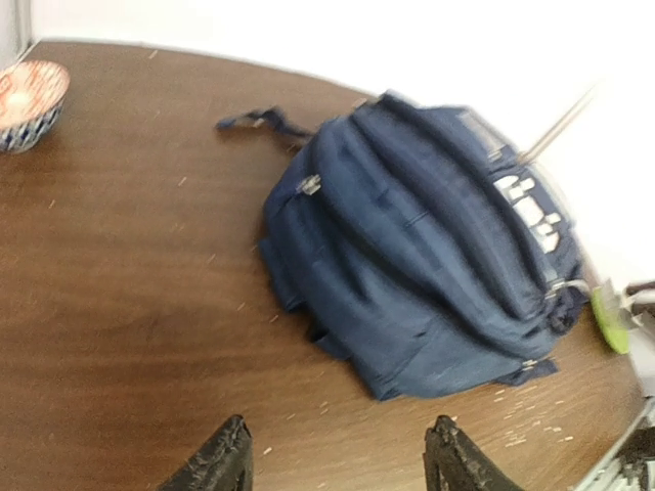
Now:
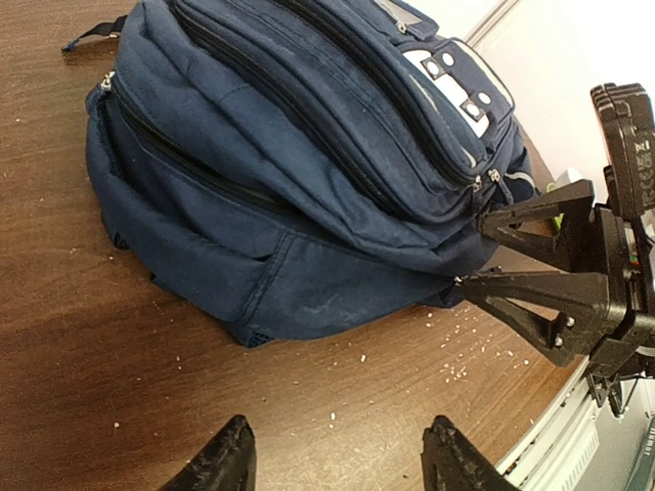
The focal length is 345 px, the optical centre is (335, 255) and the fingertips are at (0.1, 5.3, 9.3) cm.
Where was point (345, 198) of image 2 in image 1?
[480, 299]
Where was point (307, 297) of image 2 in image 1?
[436, 366]
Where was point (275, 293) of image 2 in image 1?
[418, 360]
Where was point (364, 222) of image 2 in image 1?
[488, 317]
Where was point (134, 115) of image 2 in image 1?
[347, 221]
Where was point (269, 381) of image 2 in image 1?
[388, 428]
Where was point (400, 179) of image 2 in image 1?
[513, 289]
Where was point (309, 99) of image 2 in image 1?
[468, 230]
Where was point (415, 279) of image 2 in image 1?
[503, 360]
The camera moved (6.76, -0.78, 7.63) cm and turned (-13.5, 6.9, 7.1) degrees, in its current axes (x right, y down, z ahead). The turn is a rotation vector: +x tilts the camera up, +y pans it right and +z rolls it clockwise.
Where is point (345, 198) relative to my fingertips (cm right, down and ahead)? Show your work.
Match in image 1: (480, 299)
Lens distortion: too large to triangulate
Depth ≈ 15.7 cm
Right of the camera = (x - centre x) * depth / focal length = (345 - 335) * 15.7 / 345 = 0.5 cm
Down from the camera = (y - centre y) * depth / focal length = (198 - 255) * 15.7 / 345 = -2.6 cm
From the fingertips = (right, down, depth) - fingertips = (0.5, -2.6, 15.7) - (0.1, 5.3, 9.3) = (0.4, -7.9, 6.4) cm
Would the fingertips close on that exact spot? no
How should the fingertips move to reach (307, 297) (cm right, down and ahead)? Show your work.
Match in image 1: (436, 366)
Lens distortion: too large to triangulate
Depth ≈ 19.0 cm
Right of the camera = (x - centre x) * depth / focal length = (307 - 335) * 19.0 / 345 = -1.5 cm
Down from the camera = (y - centre y) * depth / focal length = (297 - 255) * 19.0 / 345 = 2.3 cm
From the fingertips = (right, down, depth) - fingertips = (-1.5, 2.3, 19.0) - (0.1, 5.3, 9.3) = (-1.6, -3.0, 9.7) cm
Would the fingertips close on that exact spot? no
